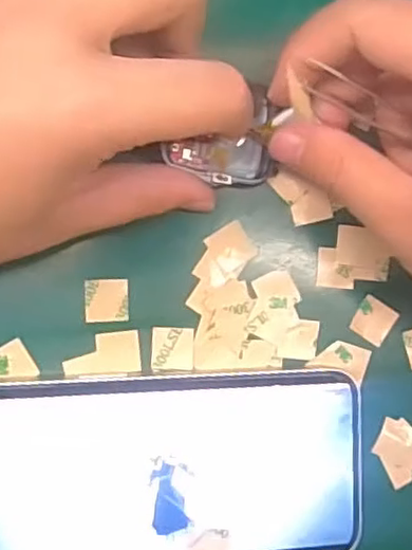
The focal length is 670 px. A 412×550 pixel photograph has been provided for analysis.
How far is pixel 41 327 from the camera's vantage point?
0.787 feet

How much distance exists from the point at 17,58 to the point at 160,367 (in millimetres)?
123

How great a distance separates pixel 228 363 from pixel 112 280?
0.052 meters

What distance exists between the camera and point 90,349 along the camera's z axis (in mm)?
242

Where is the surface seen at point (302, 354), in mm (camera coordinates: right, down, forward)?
(36, 30, 252)

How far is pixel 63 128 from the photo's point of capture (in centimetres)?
16.7

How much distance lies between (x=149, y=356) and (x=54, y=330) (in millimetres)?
35

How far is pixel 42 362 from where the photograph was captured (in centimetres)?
24.0

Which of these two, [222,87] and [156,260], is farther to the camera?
[156,260]

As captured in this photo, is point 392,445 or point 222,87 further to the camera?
point 392,445

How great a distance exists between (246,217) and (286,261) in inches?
0.88

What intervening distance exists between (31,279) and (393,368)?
140 millimetres

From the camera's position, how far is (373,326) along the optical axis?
257mm

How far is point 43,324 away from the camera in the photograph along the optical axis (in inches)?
9.44

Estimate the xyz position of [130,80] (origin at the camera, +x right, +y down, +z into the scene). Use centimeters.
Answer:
(-1.9, -4.9, 16.9)

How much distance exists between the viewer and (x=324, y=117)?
228 millimetres

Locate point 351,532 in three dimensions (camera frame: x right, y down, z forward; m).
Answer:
(0.054, 0.095, 0.250)

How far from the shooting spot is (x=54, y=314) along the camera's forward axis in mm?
240

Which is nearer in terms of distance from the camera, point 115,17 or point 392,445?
point 115,17

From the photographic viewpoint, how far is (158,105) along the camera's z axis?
174 mm
